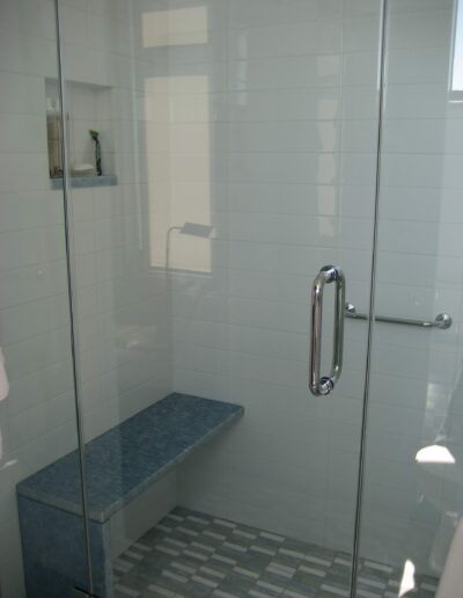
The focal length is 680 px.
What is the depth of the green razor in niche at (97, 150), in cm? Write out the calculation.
Opposite edges: (93, 129), (101, 175)
True span ≈ 16.5 cm
Span in pixels = √((101 - 93)² + (175 - 129)²) = 47 px
Distance from the camera = focal length × true span / span in pixels = 680 × 16.5 / 47 = 238.7 cm
